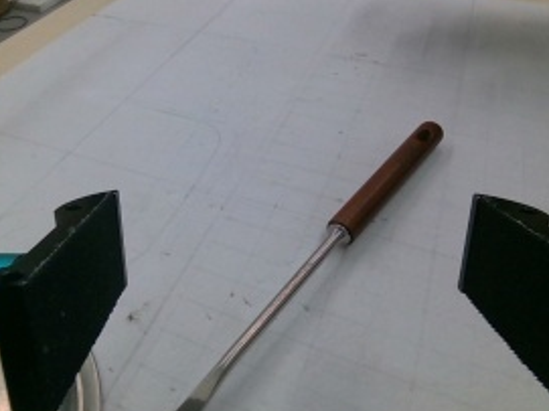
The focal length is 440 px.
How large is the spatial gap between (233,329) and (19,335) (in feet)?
0.524

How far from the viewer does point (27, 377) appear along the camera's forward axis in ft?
0.216

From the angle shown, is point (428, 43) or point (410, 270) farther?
point (428, 43)

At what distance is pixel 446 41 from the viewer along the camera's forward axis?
0.431m

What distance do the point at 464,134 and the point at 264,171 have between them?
0.504ft

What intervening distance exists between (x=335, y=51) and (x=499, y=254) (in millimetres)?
359

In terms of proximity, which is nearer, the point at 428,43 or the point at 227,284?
the point at 227,284

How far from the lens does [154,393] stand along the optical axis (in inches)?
7.67

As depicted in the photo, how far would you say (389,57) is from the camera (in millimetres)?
409

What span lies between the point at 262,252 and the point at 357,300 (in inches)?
2.29

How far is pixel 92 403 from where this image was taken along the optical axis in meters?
0.189

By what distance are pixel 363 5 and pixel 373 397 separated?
0.429 metres

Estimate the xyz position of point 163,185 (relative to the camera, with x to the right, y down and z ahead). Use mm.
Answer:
(-73, -13, 285)

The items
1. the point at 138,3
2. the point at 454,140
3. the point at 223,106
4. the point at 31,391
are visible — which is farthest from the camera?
the point at 138,3

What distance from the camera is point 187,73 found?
0.383 meters

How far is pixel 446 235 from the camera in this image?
26.3cm

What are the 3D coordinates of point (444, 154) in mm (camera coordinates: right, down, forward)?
(118, -36, 313)

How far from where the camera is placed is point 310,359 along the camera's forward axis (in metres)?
0.208

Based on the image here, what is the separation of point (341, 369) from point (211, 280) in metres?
0.080

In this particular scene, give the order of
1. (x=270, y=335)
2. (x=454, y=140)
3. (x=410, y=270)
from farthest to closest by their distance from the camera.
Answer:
(x=454, y=140) > (x=410, y=270) > (x=270, y=335)

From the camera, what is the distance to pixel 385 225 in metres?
0.267

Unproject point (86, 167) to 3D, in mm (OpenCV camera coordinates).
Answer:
(-130, -27, 295)

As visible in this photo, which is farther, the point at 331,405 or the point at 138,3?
the point at 138,3
